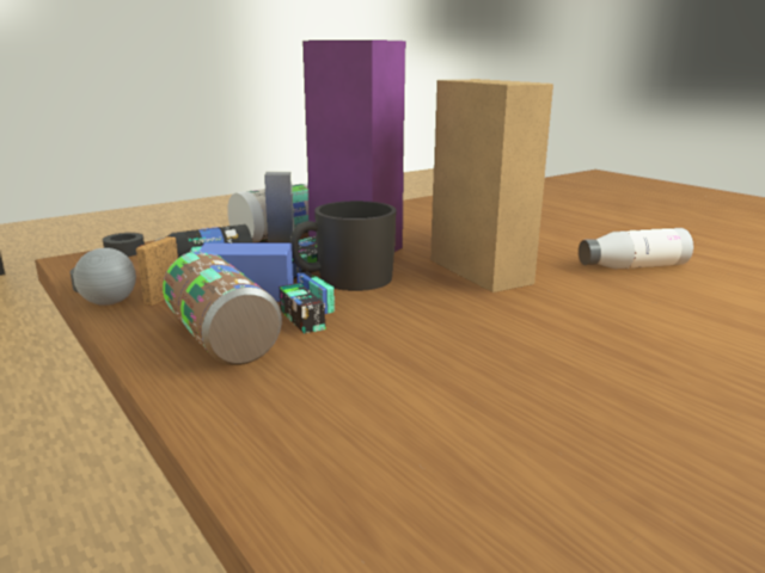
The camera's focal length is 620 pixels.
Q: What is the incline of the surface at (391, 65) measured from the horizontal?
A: 90 deg
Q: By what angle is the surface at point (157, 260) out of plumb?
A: 0 deg
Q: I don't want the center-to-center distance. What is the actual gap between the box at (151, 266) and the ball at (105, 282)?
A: 0.8 cm
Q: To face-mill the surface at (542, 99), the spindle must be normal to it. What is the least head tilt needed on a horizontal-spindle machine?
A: 0 deg
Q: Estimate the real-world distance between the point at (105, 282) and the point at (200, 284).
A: 14.3 cm
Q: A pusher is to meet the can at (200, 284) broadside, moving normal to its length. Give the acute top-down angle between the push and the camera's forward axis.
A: 57 deg
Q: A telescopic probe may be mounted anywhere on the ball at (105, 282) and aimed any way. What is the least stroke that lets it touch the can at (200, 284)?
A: 6.1 cm
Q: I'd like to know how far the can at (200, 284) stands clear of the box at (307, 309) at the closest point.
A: 3.2 cm
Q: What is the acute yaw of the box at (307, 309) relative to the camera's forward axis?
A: 28 deg
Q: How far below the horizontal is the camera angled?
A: 20 deg
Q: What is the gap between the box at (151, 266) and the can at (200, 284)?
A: 5.0 cm
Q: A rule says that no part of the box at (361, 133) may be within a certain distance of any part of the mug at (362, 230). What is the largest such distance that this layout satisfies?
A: 1.4 cm
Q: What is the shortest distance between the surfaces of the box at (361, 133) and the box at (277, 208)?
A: 1.9 cm
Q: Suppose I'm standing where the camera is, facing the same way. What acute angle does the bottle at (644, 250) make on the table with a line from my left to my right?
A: 12 deg
